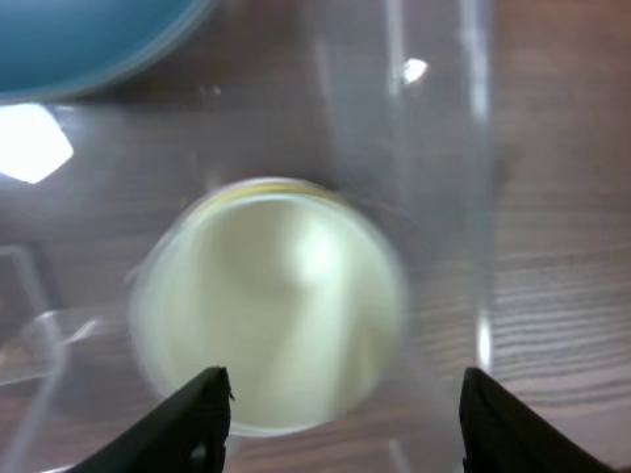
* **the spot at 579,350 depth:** 12.3 inches
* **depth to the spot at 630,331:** 12.5 inches
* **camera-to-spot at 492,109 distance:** 9.9 inches
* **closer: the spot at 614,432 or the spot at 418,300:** the spot at 418,300
